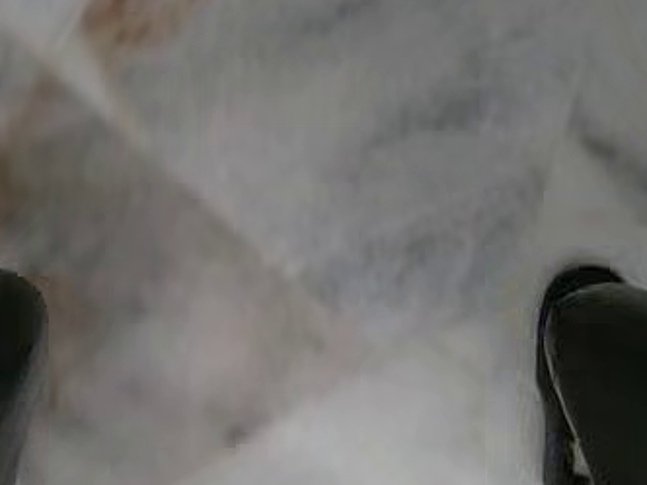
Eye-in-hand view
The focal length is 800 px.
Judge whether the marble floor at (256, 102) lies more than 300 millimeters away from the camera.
yes
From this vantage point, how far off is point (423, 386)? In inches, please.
24.9
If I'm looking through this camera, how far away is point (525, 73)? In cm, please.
61.1
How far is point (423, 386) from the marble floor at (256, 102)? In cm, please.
26.2
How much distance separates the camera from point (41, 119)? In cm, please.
66.4
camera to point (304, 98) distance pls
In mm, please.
632
